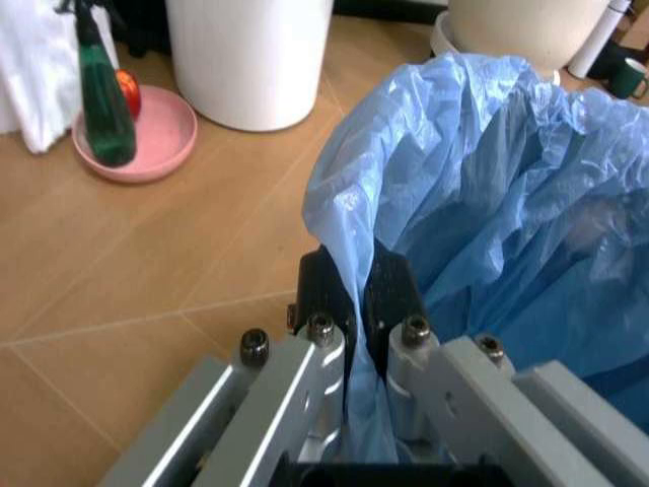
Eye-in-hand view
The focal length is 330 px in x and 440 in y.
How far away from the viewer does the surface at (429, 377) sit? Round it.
8 cm.

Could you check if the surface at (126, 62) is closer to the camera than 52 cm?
No.

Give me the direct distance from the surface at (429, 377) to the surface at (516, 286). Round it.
16 cm.

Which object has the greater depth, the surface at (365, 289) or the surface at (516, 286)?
The surface at (516, 286).

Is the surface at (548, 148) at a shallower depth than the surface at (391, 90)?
No.

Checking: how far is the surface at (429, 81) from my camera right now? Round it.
14 cm.

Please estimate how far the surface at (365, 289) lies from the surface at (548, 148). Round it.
14 cm.

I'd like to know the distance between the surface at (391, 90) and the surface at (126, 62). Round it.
84 cm.

